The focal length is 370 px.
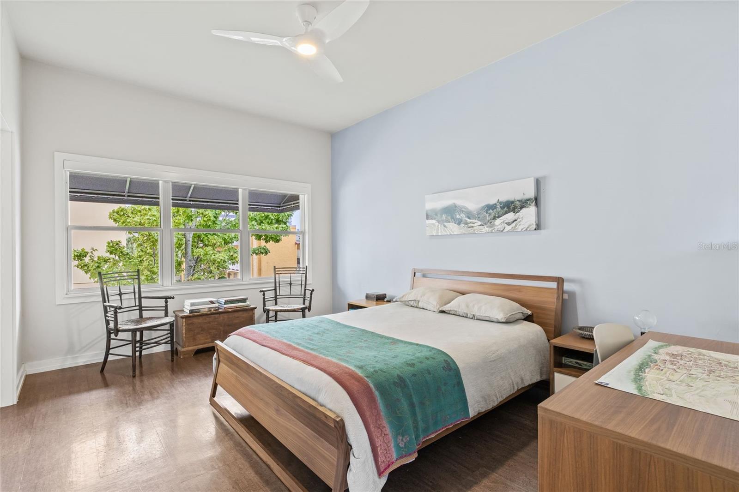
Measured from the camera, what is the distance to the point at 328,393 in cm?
175

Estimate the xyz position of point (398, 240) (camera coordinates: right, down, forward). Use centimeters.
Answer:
(36, -7, 462)

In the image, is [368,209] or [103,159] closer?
[103,159]

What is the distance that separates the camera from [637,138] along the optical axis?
2.68 meters

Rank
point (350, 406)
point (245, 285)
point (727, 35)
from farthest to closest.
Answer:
point (245, 285), point (727, 35), point (350, 406)

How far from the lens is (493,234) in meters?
3.59

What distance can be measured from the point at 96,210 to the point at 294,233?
2358mm

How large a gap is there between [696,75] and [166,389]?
180 inches

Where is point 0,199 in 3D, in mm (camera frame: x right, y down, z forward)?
(-2762, -347, 2785)

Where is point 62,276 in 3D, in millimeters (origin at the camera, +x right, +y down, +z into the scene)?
(-3023, 303, 3668)

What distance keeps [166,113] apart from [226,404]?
329cm

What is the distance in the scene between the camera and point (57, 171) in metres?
3.62

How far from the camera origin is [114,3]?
8.68 feet

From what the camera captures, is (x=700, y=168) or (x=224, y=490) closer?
(x=224, y=490)

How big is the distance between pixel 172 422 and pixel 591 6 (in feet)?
13.9

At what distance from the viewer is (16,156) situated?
3.01 m

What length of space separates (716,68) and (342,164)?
410 centimetres

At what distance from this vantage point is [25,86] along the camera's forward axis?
346cm

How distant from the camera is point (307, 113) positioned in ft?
15.8

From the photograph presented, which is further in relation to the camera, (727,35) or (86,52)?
(86,52)

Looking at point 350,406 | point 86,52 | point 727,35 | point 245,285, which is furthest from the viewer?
point 245,285

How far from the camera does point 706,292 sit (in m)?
2.38

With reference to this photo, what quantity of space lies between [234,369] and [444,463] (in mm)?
1478
